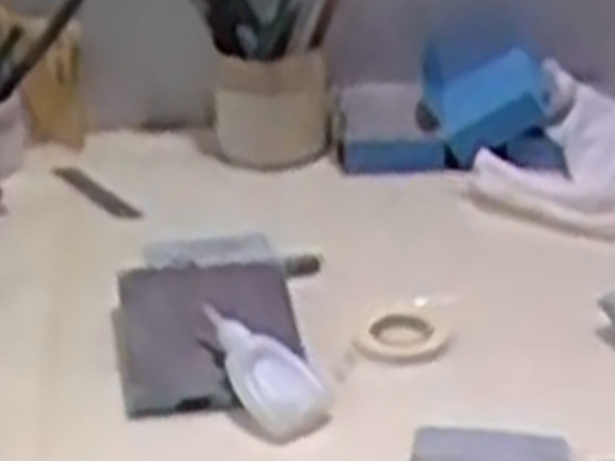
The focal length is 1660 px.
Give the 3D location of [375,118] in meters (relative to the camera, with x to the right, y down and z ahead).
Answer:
(0.045, -0.073, 1.084)

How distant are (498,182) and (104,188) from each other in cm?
25.3

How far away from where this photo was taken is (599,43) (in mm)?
1158

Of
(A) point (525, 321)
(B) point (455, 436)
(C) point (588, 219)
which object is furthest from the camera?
(C) point (588, 219)

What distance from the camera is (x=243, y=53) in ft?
3.649

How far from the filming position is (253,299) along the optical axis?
0.917 m

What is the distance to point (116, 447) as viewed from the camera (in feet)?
2.764

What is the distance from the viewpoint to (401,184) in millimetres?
1064

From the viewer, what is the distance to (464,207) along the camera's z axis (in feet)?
3.466

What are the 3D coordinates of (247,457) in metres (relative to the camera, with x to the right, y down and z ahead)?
(-0.030, 0.114, 0.830)

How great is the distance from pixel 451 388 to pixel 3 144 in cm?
34.2

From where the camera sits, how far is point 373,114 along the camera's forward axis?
1.084 meters

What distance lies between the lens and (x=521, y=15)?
113.4 cm

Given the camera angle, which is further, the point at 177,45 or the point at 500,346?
the point at 177,45

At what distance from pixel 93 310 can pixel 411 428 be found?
204 millimetres

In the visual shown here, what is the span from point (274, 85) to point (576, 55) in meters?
0.235

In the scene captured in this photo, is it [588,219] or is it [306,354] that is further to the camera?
[588,219]

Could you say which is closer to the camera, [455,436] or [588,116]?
[455,436]

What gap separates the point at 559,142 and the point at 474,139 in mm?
55

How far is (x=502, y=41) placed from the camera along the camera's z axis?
1.118 meters

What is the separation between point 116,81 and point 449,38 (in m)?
0.222

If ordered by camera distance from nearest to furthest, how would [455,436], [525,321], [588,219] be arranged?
[455,436] → [525,321] → [588,219]

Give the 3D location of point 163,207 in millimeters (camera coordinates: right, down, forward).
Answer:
(-90, -14, 1032)
